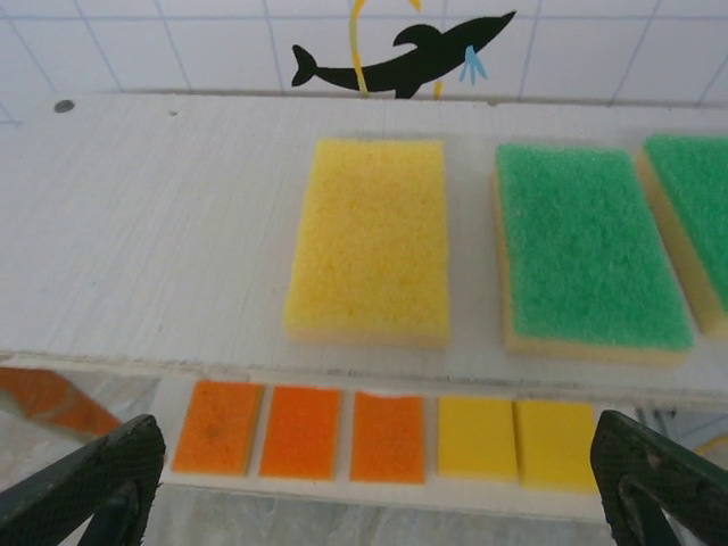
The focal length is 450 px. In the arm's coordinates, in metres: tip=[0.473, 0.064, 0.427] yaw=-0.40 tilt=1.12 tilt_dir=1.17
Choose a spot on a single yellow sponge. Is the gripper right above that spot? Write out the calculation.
Single yellow sponge: pixel (370, 239)
Spot straight below the gripper: (380, 504)
Gap right in the image ≈ -0.003 m
Gap up in the image ≈ 0.102 m
Image right, in the arm's axes = (cos(yaw), sin(yaw)) = (cos(-0.40), sin(-0.40)) = (0.921, -0.389)
Image up, in the arm's axes = (-sin(yaw), cos(yaw)) = (0.389, 0.921)
Move = gap right × image right + gap up × image up = -0.003 × (0.921, -0.389) + 0.102 × (0.389, 0.921) = (0.037, 0.095) m
Goal = tip + move = (0.473, 0.064) + (0.037, 0.095) = (0.510, 0.159) m
Distance to move = √(0.037² + 0.095²) = 0.102 m
Lined up (within 0.02 m)? 0.102 ≥ 0.02, so no
